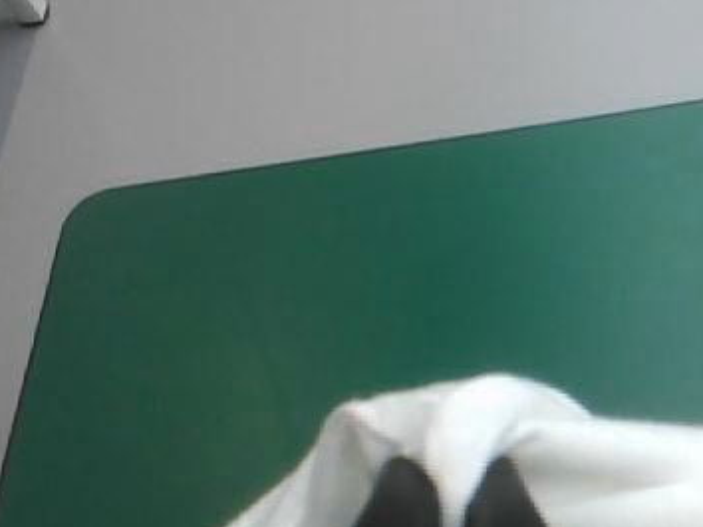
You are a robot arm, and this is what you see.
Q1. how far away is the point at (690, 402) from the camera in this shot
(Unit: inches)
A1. 19.4

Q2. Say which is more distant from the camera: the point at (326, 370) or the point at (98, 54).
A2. point at (98, 54)

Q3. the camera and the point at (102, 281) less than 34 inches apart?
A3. Yes

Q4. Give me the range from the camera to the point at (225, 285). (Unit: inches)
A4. 24.8

